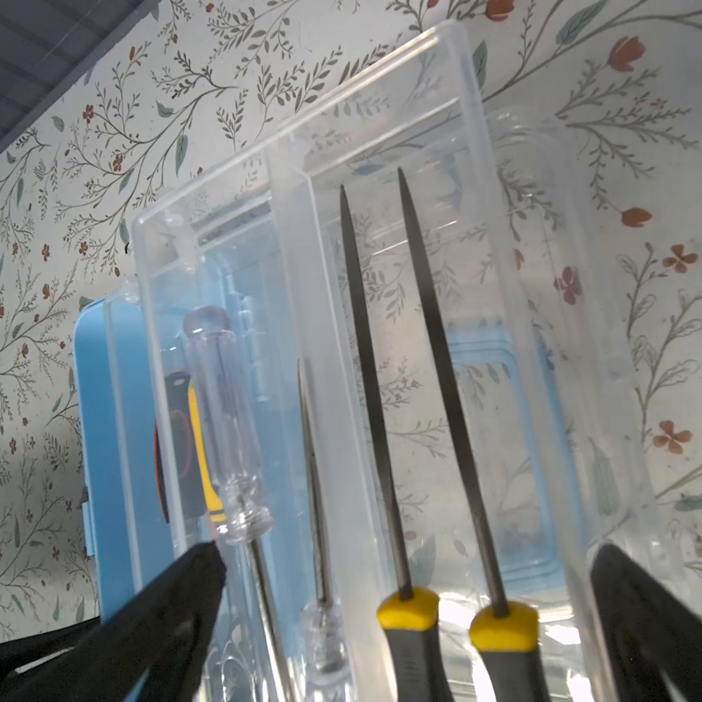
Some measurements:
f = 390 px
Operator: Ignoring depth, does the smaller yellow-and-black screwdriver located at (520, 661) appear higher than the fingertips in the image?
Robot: no
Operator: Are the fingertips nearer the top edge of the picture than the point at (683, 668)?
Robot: yes
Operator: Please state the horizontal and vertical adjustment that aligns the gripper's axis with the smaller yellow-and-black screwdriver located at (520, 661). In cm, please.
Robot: right: 3.2 cm; down: 3.0 cm
